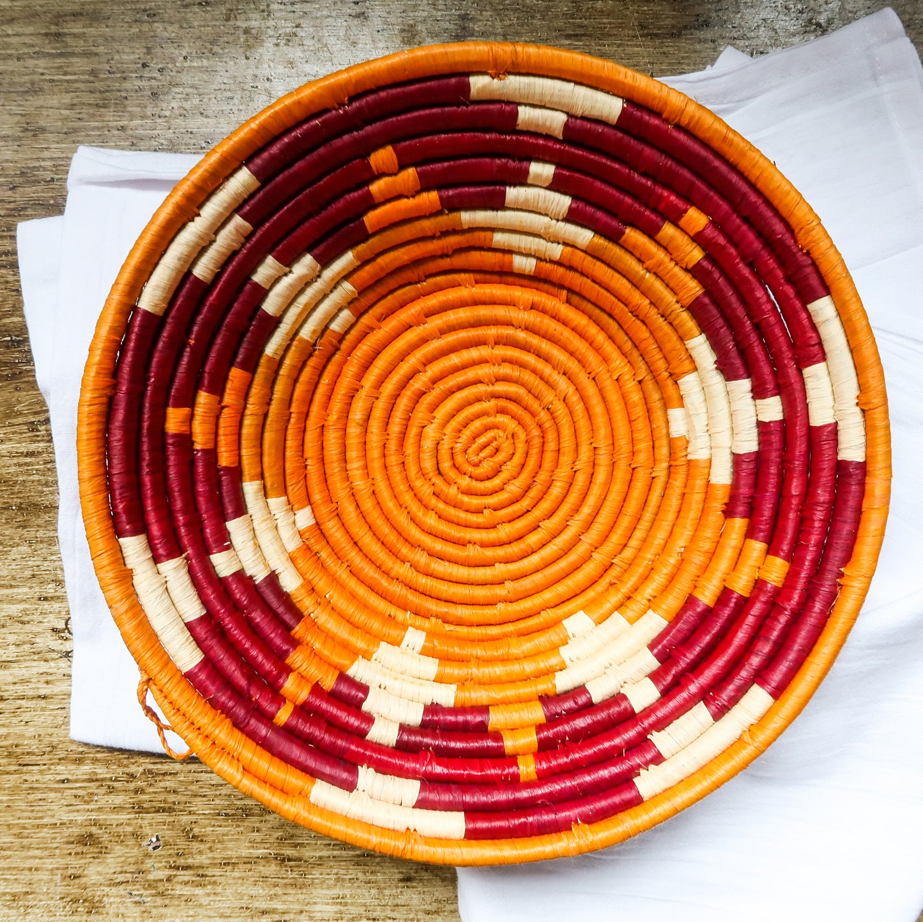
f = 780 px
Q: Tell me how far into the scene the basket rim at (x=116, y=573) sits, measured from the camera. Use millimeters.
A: ~264 millimeters
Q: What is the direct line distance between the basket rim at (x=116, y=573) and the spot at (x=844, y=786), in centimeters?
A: ~28.0 centimeters
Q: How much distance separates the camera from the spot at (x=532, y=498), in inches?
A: ~13.1 inches
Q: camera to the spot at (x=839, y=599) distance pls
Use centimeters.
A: ~26.9 centimeters
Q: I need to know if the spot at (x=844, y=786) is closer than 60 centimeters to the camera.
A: yes
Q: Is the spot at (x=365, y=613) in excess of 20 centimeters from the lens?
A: yes
